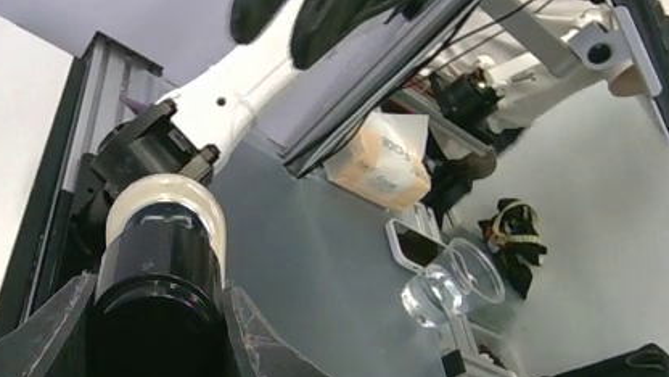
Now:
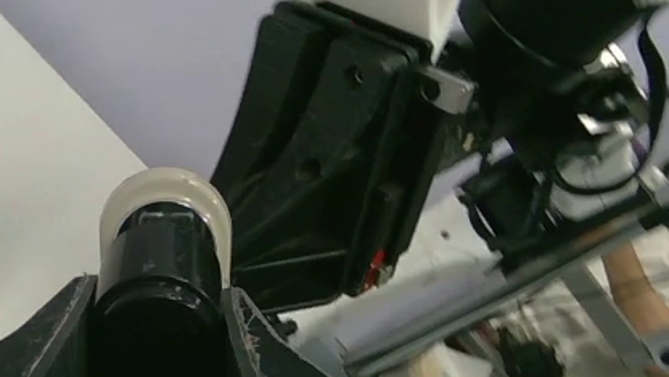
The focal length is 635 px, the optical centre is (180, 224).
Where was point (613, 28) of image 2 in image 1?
moved
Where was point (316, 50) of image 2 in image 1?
moved
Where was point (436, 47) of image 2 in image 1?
out of view
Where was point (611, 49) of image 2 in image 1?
out of view
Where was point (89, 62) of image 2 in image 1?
out of view
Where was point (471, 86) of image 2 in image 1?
out of view
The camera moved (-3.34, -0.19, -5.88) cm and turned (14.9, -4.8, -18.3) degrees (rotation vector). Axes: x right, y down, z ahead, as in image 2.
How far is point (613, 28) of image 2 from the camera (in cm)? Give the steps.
Match in image 1: it moved, so can't triangulate
Depth by eye: about 22.7 cm
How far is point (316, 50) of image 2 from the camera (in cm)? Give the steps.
Match in image 1: it moved, so can't triangulate
Depth by eye: about 21.4 cm
